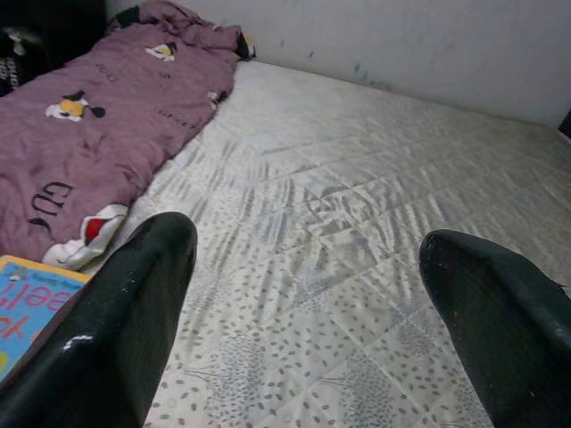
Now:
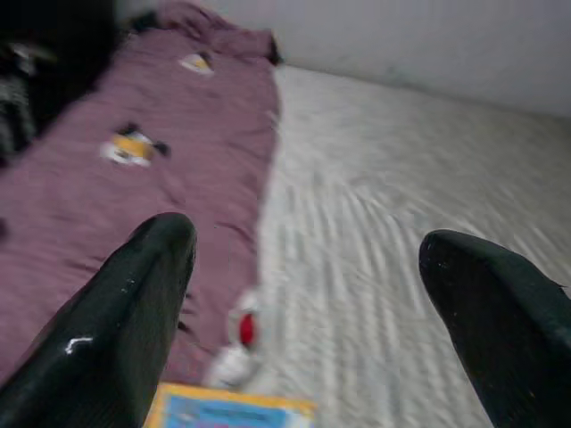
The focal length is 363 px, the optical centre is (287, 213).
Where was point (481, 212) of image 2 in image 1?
[384, 185]
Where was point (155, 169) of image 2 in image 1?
[83, 124]
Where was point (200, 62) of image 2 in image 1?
[165, 50]
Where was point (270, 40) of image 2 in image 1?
[238, 36]
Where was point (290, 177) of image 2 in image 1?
[208, 143]
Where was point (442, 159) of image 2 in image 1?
[371, 142]
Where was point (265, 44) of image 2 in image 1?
[233, 39]
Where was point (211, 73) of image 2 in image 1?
[172, 59]
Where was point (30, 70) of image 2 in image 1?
[20, 51]
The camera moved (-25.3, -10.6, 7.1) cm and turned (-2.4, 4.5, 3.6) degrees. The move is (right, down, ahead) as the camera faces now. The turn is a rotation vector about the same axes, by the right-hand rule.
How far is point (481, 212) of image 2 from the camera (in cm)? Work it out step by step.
Same point in image 1: (384, 185)
Lens distortion: small
Corrected for the turn = (384, 185) rotated by (2.4, -4.5, -3.6) degrees = (352, 165)
Parallax in x = 352 - 481 = -129 px
Pixels from centre = 352 - 287 = 65 px
Depth = (focal length * move right - pixels from centre * move ahead) / parallax = (363 * (-25.3) - 65 * 7.1) / (-129) = (-9183.9 - 461.5) / (-129) = -9645.4 / (-129) = 74.8 cm
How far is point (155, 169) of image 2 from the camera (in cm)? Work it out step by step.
Same point in image 1: (83, 124)
Lens distortion: small
Corrected for the turn = (83, 124) rotated by (2.4, -4.5, -3.6) degrees = (35, 118)
Parallax in x = 35 - 155 = -120 px
Pixels from centre = 35 - 287 = -252 px
Depth = (focal length * move right - pixels from centre * move ahead) / parallax = (363 * (-25.3) - (-252) * 7.1) / (-120) = (-9183.9 - (-1789.2)) / (-120) = -7394.7 / (-120) = 61.6 cm
